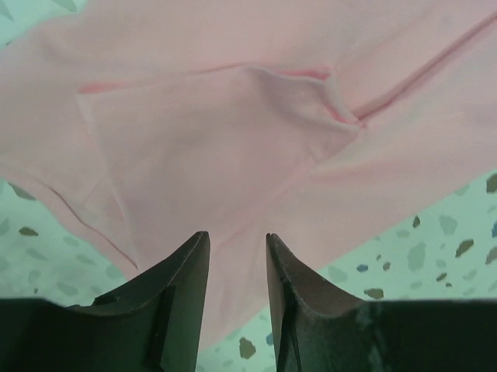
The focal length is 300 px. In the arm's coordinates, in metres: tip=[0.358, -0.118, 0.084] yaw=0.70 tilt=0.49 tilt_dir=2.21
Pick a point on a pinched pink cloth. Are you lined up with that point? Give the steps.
Pinched pink cloth: pixel (311, 122)
Going straight down, the gripper lands at: (237, 188)
Gap right in the picture ≈ 0.050 m
Gap up in the picture ≈ 0.047 m
Picture right, in the arm's axes = (cos(yaw), sin(yaw)) = (cos(0.70), sin(0.70)) = (0.765, 0.644)
Picture up, in the arm's axes = (-sin(yaw), cos(yaw)) = (-0.644, 0.765)
Move = gap right × picture right + gap up × picture up = 0.050 × (0.765, 0.644) + 0.047 × (-0.644, 0.765) = (0.008, 0.068) m
Goal = tip + move = (0.358, -0.118) + (0.008, 0.068) = (0.366, -0.050) m
Distance to move = √(0.008² + 0.068²) = 0.068 m
Lined up (within 0.02 m)? 0.068 ≥ 0.02, so no
